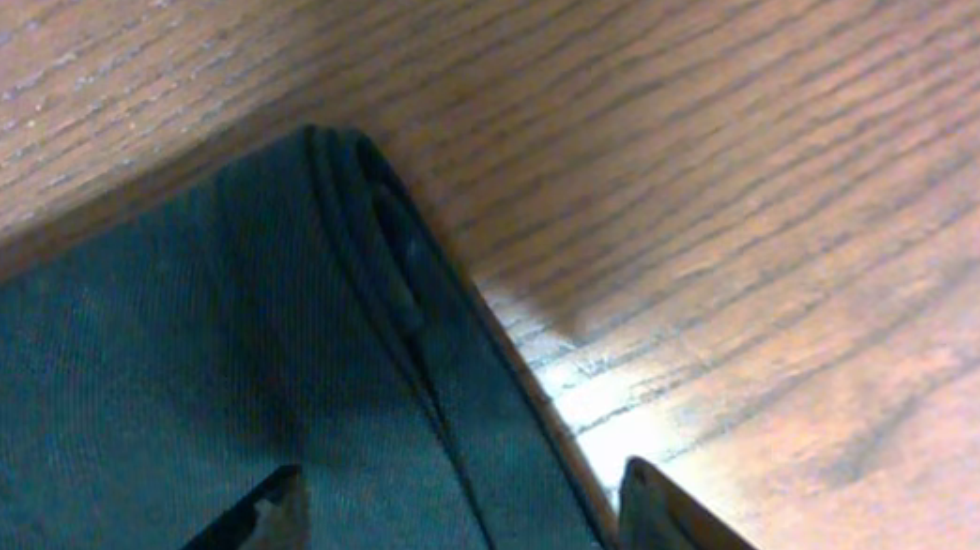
<question>Determine the displacement, expressed in the gripper frame, that brings the fingertips to the shirt at pixel (92, 385). (Unit: centimeters) Leave out the unit. Positive means left and up and forward.</question>
<answer>+6.7, +0.9, +2.1</answer>
